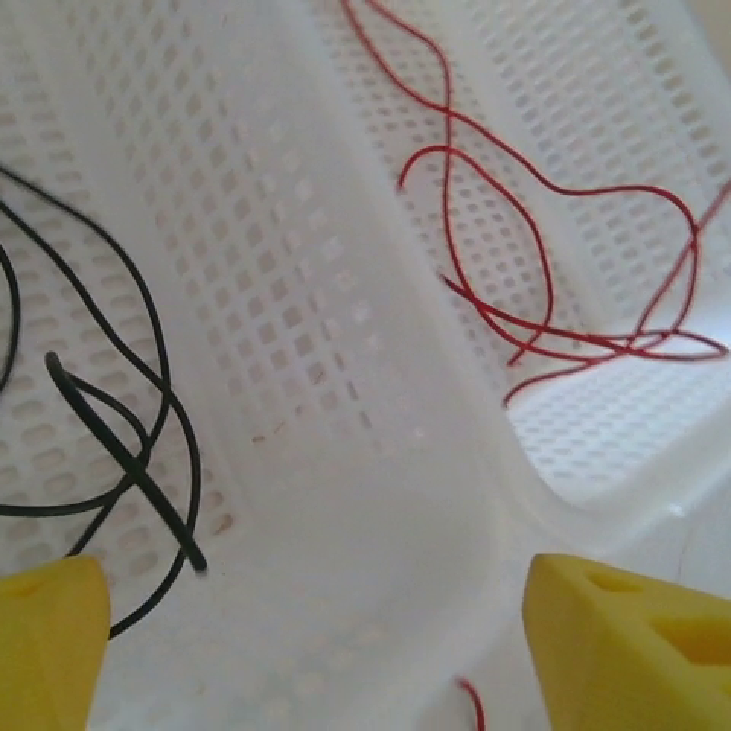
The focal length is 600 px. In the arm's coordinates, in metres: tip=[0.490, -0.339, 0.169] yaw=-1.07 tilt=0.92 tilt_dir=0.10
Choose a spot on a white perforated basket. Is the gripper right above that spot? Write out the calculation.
White perforated basket: pixel (232, 136)
Going straight down, the gripper lands at: (140, 593)
Gap right in the picture ≈ 0.004 m
Gap up in the picture ≈ 0.143 m
Picture right, in the arm's axes = (cos(yaw), sin(yaw)) = (cos(-1.07), sin(-1.07)) = (0.480, -0.877)
Picture up, in the arm's axes = (-sin(yaw), cos(yaw)) = (0.877, 0.480)
Move = gap right × picture right + gap up × picture up = 0.004 × (0.480, -0.877) + 0.143 × (0.877, 0.480) = (0.127, 0.065) m
Goal = tip + move = (0.490, -0.339) + (0.127, 0.065) = (0.617, -0.274) m
Length of the move = √(0.127² + 0.065²) = 0.143 m
Lined up (within 0.02 m)? 0.143 ≥ 0.02, so no
